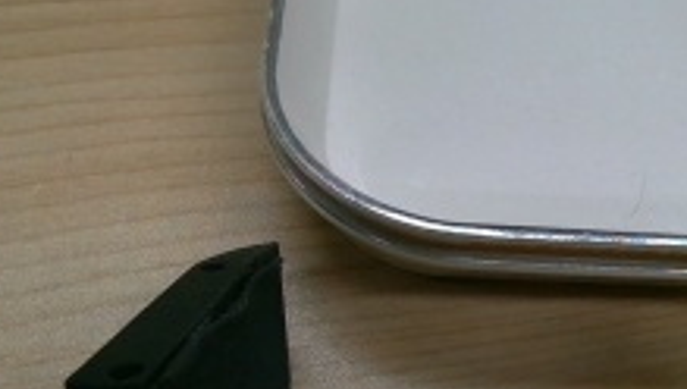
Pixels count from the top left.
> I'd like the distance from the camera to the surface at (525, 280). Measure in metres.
about 0.115 m
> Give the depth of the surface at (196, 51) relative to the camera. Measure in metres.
about 0.145 m
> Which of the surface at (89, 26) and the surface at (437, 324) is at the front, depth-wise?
the surface at (437, 324)
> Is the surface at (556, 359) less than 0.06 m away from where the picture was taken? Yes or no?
no
